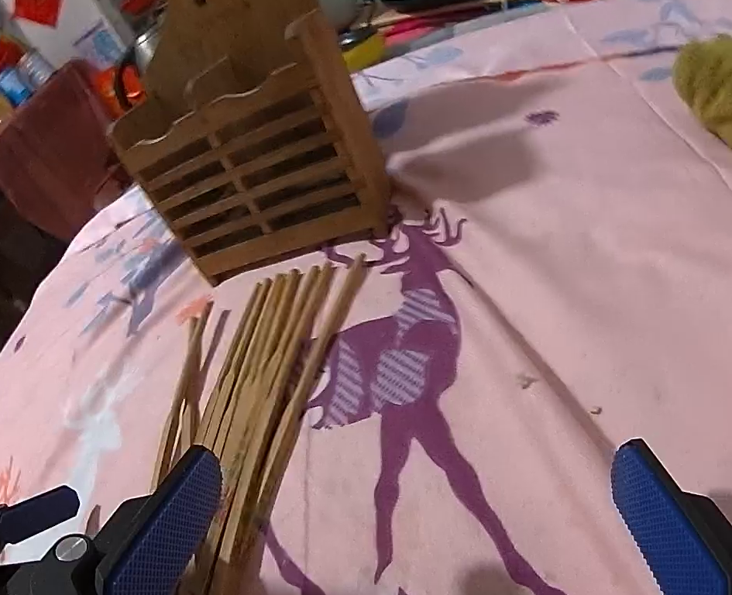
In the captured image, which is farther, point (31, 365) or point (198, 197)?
point (31, 365)

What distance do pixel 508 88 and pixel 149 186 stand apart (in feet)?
0.95

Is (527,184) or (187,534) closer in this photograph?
(187,534)

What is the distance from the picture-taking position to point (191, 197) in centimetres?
28.9

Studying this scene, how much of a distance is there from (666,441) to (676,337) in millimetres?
46

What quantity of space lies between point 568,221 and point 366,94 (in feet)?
1.07

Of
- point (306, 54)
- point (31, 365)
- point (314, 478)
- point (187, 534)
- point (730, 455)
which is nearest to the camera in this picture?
point (187, 534)

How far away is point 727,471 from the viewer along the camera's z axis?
0.373 feet

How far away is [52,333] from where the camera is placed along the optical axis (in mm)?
423

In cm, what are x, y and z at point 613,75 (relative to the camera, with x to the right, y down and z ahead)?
(19.6, -18.4, 31.9)

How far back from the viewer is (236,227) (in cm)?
30.2

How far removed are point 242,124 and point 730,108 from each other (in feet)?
0.89

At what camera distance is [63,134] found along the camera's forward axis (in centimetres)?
159.1

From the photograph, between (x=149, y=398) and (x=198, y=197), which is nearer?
(x=149, y=398)

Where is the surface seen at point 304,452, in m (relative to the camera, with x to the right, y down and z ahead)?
(-0.028, 0.066, 0.197)

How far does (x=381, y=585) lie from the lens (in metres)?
0.14

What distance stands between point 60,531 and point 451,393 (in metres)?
0.25

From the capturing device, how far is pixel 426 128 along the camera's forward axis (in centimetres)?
36.1

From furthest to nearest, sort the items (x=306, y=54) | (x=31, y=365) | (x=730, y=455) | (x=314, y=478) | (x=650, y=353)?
(x=31, y=365)
(x=306, y=54)
(x=314, y=478)
(x=650, y=353)
(x=730, y=455)

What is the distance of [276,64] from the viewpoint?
27.8cm

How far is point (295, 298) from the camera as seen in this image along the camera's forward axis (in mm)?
271

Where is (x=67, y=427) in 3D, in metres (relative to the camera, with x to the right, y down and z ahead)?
(-0.222, 0.091, 0.290)

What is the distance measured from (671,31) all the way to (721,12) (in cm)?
8.5
